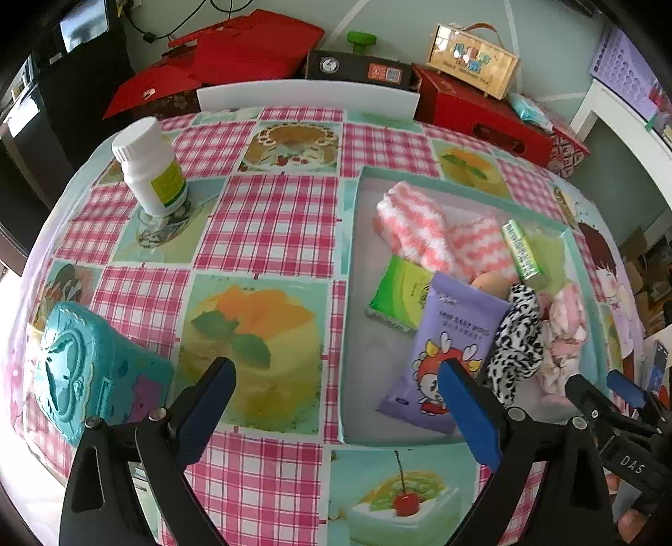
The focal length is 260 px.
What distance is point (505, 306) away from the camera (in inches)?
5.93

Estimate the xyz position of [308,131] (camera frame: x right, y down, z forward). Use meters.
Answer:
(-0.035, -0.208, 0.293)

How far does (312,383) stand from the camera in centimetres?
16.9

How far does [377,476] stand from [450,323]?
0.383ft

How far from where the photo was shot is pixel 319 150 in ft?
0.91

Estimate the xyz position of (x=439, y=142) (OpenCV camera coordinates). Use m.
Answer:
(0.152, -0.214, 0.310)

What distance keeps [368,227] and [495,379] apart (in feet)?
0.53

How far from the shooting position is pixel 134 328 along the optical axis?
0.17 metres

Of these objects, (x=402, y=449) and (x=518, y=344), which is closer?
(x=518, y=344)

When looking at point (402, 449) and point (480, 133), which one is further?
point (480, 133)

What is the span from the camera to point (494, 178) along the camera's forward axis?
0.954ft

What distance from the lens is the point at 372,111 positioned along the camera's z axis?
365mm

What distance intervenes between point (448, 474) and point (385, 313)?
0.441 ft

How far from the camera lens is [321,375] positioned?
0.17 meters

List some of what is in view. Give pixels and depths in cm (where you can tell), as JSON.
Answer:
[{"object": "white pill bottle", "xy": [149, 168], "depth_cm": 16.9}, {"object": "teal embossed case", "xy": [80, 370]}, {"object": "purple wipes pack", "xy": [445, 336], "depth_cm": 15.0}]

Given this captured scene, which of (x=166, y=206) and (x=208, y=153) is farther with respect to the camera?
(x=208, y=153)

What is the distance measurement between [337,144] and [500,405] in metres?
0.31

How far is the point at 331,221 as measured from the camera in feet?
0.75
